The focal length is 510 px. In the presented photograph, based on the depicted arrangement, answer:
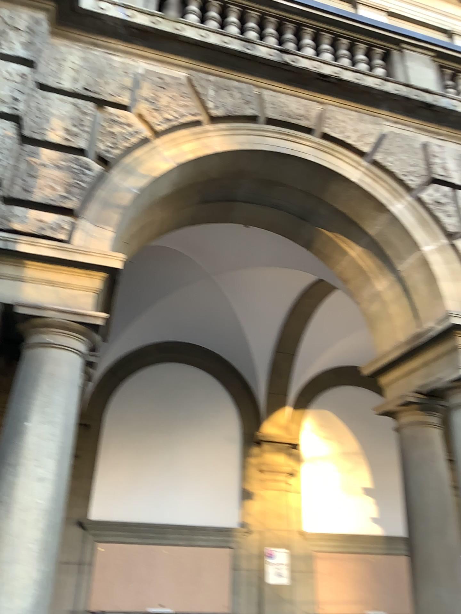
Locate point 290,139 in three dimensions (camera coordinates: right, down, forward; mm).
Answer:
(507, -1344, 4234)

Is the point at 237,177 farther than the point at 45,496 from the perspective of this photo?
Yes

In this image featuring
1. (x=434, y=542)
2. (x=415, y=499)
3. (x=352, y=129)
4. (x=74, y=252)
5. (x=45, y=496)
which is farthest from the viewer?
(x=352, y=129)

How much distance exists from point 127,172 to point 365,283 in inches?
97.0

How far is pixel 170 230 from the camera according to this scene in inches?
188

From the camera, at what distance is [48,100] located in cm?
358

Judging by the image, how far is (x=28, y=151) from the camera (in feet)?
11.0

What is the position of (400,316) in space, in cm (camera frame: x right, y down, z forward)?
(152, 14, 451)

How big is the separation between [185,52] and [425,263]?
2636 mm

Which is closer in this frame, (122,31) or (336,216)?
(122,31)

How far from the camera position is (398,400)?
4375mm

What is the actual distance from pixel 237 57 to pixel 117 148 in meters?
1.50

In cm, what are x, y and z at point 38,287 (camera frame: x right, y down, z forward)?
(-115, -8, 307)

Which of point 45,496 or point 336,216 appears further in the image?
point 336,216

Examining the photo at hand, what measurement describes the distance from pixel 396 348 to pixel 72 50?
3.59m

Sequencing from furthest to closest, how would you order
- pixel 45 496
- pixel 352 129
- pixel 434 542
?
pixel 352 129
pixel 434 542
pixel 45 496

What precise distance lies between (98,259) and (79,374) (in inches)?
28.1

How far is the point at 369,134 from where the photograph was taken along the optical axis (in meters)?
4.38

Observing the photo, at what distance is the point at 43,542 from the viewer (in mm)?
2516

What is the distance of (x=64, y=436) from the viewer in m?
2.80

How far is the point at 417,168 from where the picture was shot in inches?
172

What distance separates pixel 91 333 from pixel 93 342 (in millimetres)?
68

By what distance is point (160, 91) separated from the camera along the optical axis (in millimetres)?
4055
